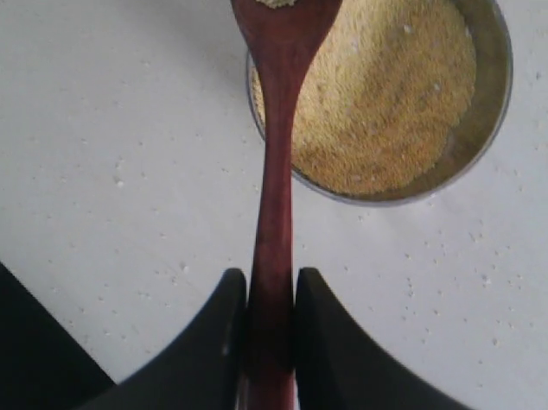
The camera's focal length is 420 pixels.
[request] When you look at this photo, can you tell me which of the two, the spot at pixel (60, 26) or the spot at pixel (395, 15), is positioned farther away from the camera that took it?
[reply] spot at pixel (60, 26)
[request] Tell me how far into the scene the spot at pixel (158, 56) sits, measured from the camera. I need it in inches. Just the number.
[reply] 11.4
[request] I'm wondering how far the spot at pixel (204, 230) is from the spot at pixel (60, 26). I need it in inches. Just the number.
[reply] 6.7
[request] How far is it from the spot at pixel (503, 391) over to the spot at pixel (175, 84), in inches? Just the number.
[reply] 12.0
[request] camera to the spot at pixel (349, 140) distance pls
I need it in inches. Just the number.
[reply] 9.7
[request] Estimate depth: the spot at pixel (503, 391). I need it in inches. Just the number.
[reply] 11.7
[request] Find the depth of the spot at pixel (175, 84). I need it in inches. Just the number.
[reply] 11.4
